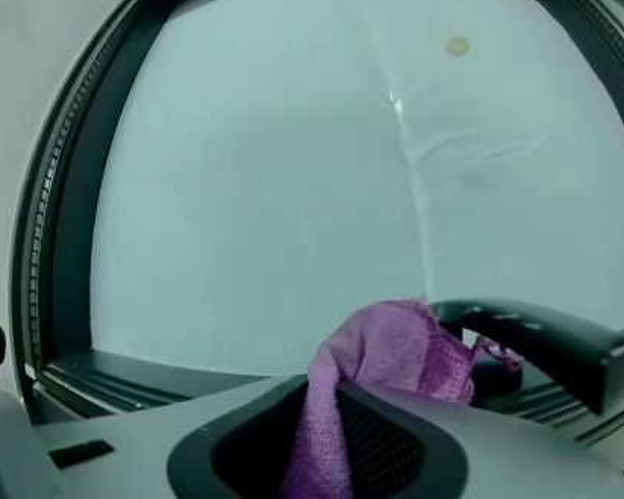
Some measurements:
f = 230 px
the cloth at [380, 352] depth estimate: 3.9 in
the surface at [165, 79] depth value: 11.0 in
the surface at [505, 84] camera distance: 7.3 in
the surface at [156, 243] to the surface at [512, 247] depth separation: 2.7 in
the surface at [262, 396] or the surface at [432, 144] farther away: the surface at [432, 144]
